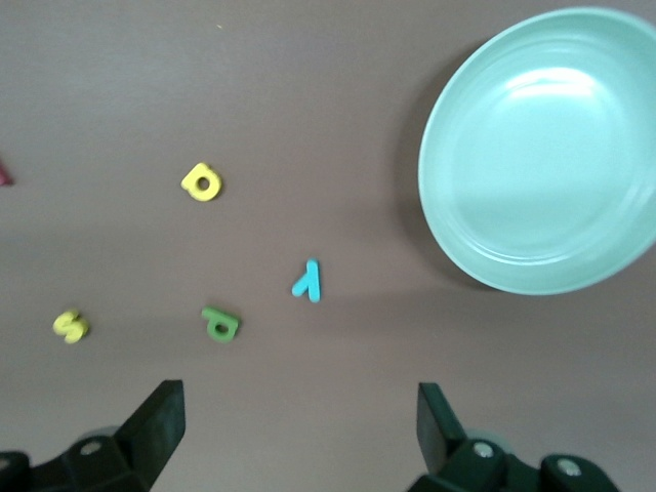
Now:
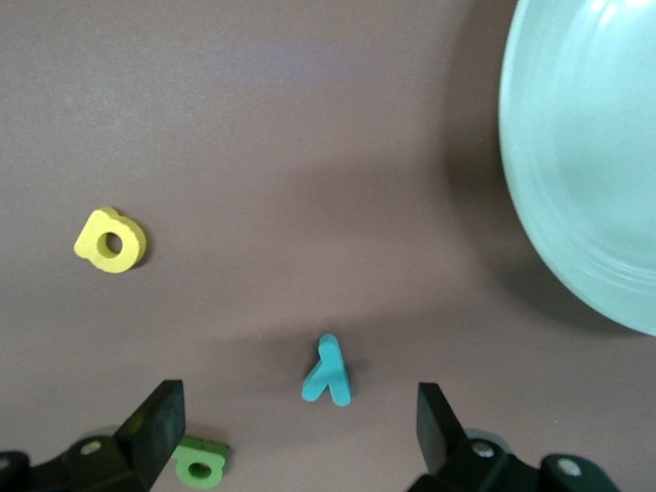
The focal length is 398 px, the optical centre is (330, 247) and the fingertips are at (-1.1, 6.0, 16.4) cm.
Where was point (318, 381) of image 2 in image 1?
[303, 285]
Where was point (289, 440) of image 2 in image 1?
[279, 319]
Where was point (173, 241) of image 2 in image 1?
[237, 188]
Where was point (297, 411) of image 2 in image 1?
[287, 301]
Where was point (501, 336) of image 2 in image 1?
[411, 277]
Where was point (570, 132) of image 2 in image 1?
[457, 177]
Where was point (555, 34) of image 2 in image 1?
[459, 118]
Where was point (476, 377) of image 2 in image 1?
[393, 300]
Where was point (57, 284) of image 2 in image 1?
[165, 202]
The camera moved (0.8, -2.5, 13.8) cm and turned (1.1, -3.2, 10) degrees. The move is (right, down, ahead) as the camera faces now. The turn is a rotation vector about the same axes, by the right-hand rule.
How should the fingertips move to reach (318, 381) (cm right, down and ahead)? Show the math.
In image 1: (303, 285)
Lens distortion: small
With the camera's turn undone = (303, 285) rotated by (-1.1, 3.2, -10) degrees = (333, 295)
Disparity in y = 295 - 381 = -86 px
Pixels from centre = 295 - 247 = 48 px
Depth = (focal length · move down - pixels from centre · move ahead) / disparity = (398 · (-2.5) - 48 · 13.8) / (-86) = (-995 - 662.4) / (-86) = -1657.4 / (-86) = 19.3 cm
Right of the camera = (x - centre x) · depth / focal length = (318 - 330) · 19.3 / 398 = -0.6 cm
Down from the camera = (y - centre y) · depth / focal length = (381 - 247) · 19.3 / 398 = 6.5 cm
From the fingertips = (right, down, depth) - fingertips = (-0.6, 6.5, 19.3) - (-1.1, 6.0, 16.4) = (0.5, 0.5, 2.9) cm
Between the fingers? no
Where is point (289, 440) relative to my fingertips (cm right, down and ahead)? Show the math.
In image 1: (279, 319)
Lens distortion: small
With the camera's turn undone = (279, 319) rotated by (-1.1, 3.2, -10) degrees = (315, 332)
Disparity in y = 332 - 440 = -108 px
Pixels from centre = 332 - 247 = 85 px
Depth = (focal length · move down - pixels from centre · move ahead) / disparity = (398 · (-2.5) - 85 · 13.8) / (-108) = (-995 - 1173) / (-108) = -2168 / (-108) = 20.1 cm
Right of the camera = (x - centre x) · depth / focal length = (289 - 330) · 20.1 / 398 = -2.1 cm
Down from the camera = (y - centre y) · depth / focal length = (440 - 247) · 20.1 / 398 = 9.7 cm
From the fingertips = (right, down, depth) - fingertips = (-2.1, 9.7, 20.1) - (-1.1, 6.0, 16.4) = (-1.0, 3.7, 3.7) cm
Between the fingers? no
